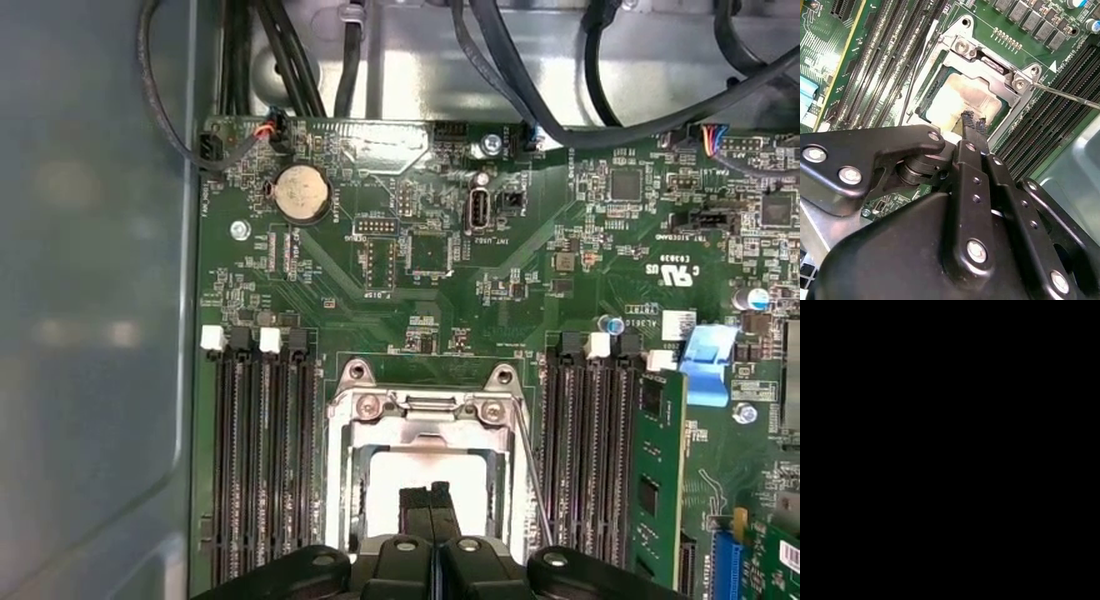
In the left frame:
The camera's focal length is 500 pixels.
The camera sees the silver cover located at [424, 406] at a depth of 183 mm.
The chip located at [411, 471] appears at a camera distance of 181 mm.
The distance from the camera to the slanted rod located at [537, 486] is 184 mm.
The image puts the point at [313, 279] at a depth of 189 mm.
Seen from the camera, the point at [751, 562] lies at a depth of 174 mm.
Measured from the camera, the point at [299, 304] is 189 mm away.
